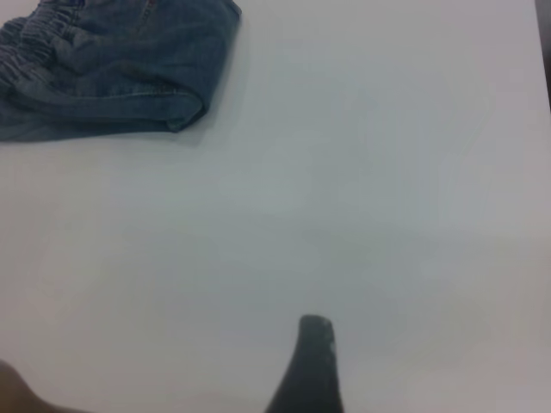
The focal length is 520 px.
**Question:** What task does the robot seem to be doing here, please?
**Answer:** Probably handling or folding clothing.

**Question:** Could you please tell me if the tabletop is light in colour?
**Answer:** Yes, the tabletop is a pale whitish colour.

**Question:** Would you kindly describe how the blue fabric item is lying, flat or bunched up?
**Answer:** It is bunched up, with folds and creases.

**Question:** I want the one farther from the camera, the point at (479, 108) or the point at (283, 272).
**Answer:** The point at (479, 108)

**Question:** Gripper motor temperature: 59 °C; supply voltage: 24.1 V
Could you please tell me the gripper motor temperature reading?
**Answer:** 59 °C

